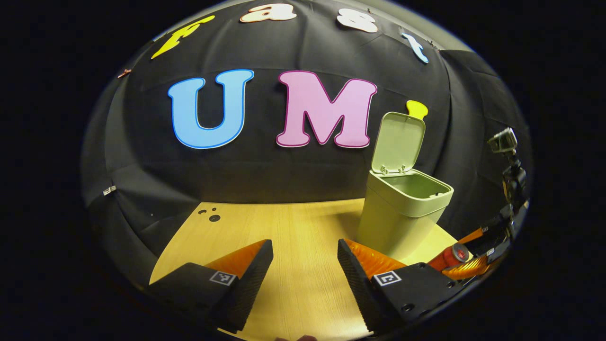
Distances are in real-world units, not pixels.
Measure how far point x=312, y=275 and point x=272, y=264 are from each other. 0.117 m
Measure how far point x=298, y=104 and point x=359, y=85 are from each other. 0.239 m
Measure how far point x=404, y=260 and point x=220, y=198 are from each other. 0.755 m
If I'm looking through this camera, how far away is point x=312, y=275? 0.323 m
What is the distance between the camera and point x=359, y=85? 0.424 m
